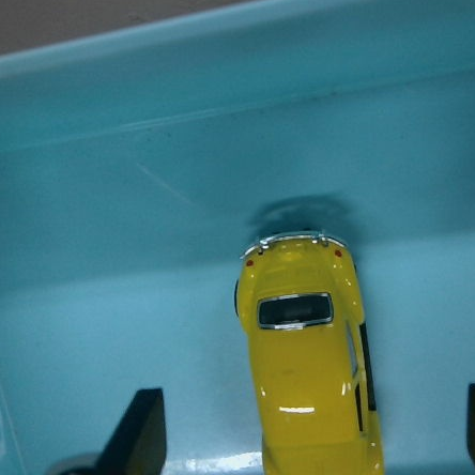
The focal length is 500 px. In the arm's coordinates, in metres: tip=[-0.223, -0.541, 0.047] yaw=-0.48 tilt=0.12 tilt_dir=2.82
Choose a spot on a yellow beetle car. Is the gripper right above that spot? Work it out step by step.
Yellow beetle car: at (299, 299)
Where the gripper would land: (313, 384)
Offset right in the image ≈ -0.004 m
Offset up in the image ≈ 0.028 m
Image right, in the arm's axes = (cos(yaw), sin(yaw)) = (cos(-0.48), sin(-0.48)) = (0.887, -0.462)
Image up, in the arm's axes = (-sin(yaw), cos(yaw)) = (0.462, 0.887)
Move = offset right · image right + offset up · image up = -0.004 · (0.887, -0.462) + 0.028 · (0.462, 0.887) = (0.009, 0.027) m
Goal = tip + move = (-0.223, -0.541) + (0.009, 0.027) = (-0.214, -0.514) m
Length of the move = √(0.009² + 0.027²) = 0.028 m
Lined up (within 0.02 m)? 0.028 ≥ 0.02, so no
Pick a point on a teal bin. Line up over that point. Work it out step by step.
Teal bin: at (419, 111)
Where the gripper would land: (313, 384)
Offset right in the image ≈ 0.039 m
Offset up in the image ≈ 0.092 m
Image right, in the arm's axes = (cos(yaw), sin(yaw)) = (cos(-0.48), sin(-0.48)) = (0.887, -0.462)
Image up, in the arm's axes = (-sin(yaw), cos(yaw)) = (0.462, 0.887)
Move = offset right · image right + offset up · image up = 0.039 · (0.887, -0.462) + 0.092 · (0.462, 0.887) = (0.077, 0.064) m
Goal = tip + move = (-0.223, -0.541) + (0.077, 0.064) = (-0.146, -0.477) m
Length of the move = √(0.077² + 0.064²) = 0.100 m
Lined up before the move (within 0.02 m)? 0.100 ≥ 0.02, so no
